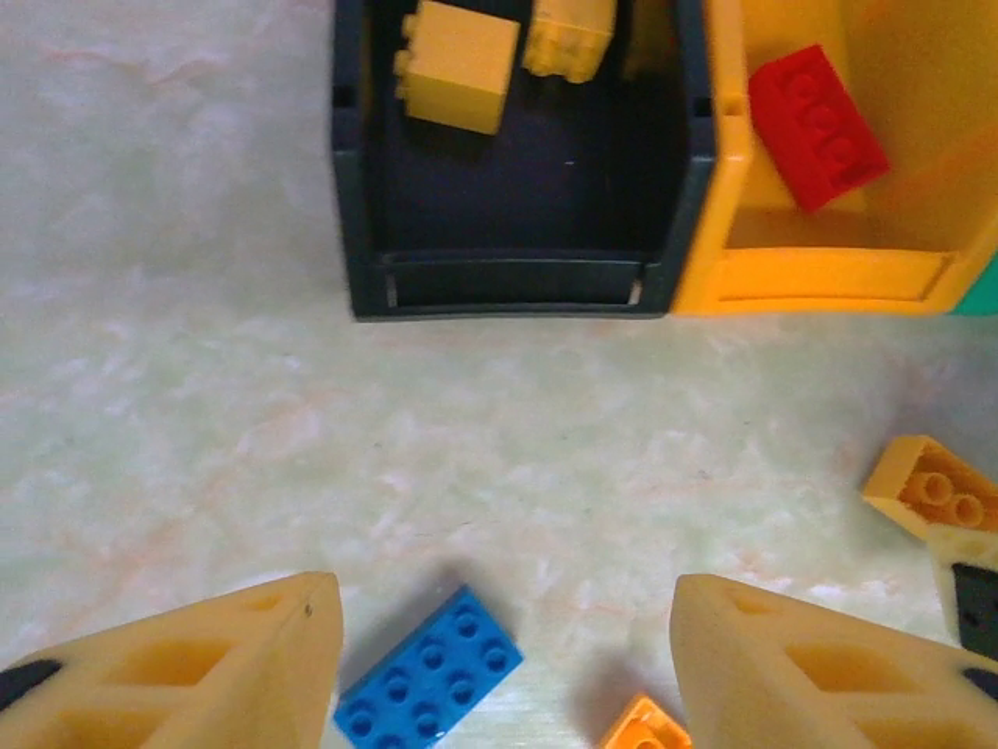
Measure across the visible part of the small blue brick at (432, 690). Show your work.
True span: about 3.4 cm
Edges: (394, 648), (459, 720)
Span in pixels = sqrt((459 - 394)^2 + (720 - 648)^2) = 97 px
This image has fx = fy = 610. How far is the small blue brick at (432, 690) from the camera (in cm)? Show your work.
Distance from the camera = focal length * true span / span in pixels = 610 * 3.4 / 97 = 21.4 cm
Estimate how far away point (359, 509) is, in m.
0.241
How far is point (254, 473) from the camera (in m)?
0.238
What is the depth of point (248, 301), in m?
0.247
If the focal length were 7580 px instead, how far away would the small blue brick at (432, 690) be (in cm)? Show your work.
Distance from the camera = focal length * true span / span in pixels = 7580 * 3.4 / 97 = 265.7 cm
